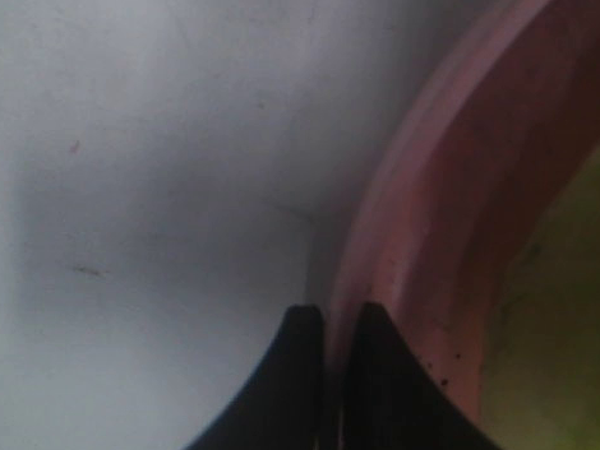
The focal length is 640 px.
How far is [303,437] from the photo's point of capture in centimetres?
8.0

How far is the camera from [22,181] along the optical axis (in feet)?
0.401

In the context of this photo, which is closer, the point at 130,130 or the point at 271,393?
the point at 271,393

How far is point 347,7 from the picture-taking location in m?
0.112

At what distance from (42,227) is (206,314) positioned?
1.43 inches

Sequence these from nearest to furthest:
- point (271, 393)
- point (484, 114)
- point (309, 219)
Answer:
point (271, 393), point (484, 114), point (309, 219)

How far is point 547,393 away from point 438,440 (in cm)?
5.3

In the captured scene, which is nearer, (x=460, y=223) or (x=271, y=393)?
(x=271, y=393)

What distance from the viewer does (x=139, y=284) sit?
0.435 feet

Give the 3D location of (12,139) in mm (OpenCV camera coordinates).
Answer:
(-52, -16, 119)

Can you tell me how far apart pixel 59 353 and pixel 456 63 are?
9.9 cm

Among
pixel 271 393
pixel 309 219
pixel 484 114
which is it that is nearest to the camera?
pixel 271 393

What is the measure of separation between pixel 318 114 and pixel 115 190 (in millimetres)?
42

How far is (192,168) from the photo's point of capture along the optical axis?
0.123m

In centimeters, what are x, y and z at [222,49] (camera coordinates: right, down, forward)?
(-1.4, -3.2, 11.4)

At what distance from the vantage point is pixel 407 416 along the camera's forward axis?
81mm

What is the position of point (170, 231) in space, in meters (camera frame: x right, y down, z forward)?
(-0.026, 0.001, 0.128)

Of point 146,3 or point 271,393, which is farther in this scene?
point 146,3

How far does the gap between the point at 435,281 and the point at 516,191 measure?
0.073 ft

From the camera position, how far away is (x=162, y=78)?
4.55 inches

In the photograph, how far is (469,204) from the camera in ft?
0.378

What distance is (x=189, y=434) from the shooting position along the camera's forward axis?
0.149 metres

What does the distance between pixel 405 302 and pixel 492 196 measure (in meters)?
0.026
